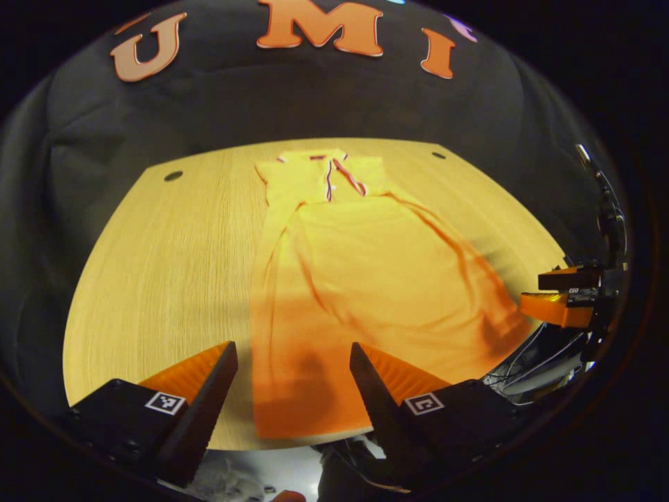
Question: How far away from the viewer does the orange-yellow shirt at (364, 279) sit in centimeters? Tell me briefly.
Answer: 26.7 centimetres, roughly.

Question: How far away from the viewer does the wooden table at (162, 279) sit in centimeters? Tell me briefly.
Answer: 23.4 centimetres, roughly.

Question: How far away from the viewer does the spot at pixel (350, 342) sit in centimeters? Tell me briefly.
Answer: 20.6 centimetres, roughly.

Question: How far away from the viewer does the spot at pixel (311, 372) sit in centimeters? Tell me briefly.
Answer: 17.8 centimetres, roughly.

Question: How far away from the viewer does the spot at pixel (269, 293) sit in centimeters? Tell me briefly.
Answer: 23.9 centimetres, roughly.

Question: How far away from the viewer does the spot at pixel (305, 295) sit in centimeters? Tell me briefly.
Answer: 24.2 centimetres, roughly.

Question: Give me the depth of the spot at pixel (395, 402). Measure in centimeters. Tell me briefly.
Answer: Roughly 7.4 centimetres.

